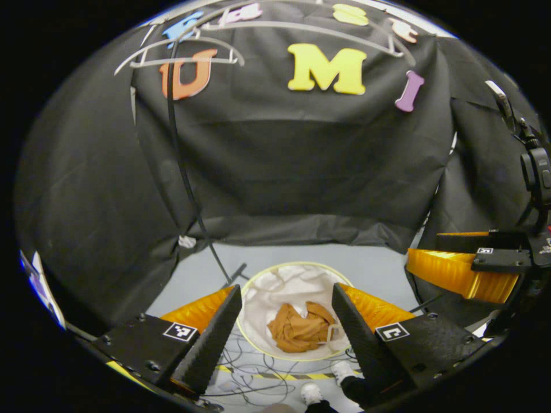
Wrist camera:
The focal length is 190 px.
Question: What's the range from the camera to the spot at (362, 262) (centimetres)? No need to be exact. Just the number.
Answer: 98

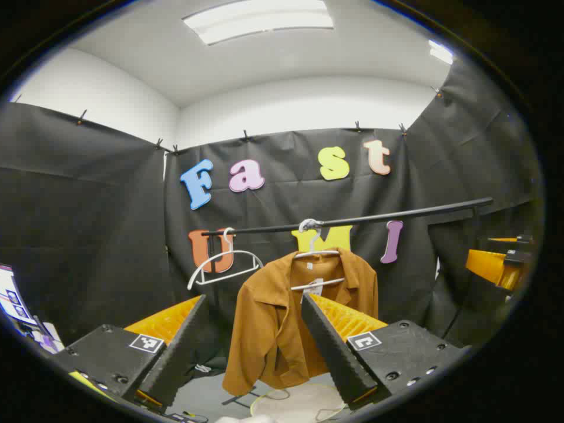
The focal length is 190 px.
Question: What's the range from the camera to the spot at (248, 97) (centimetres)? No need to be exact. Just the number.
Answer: 173

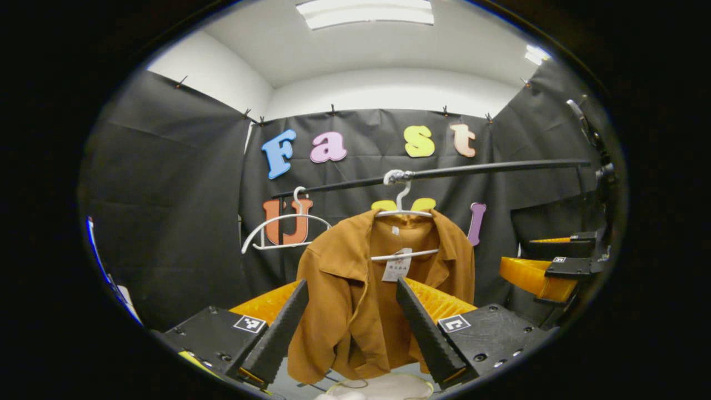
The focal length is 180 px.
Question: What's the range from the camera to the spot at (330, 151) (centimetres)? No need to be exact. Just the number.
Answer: 93

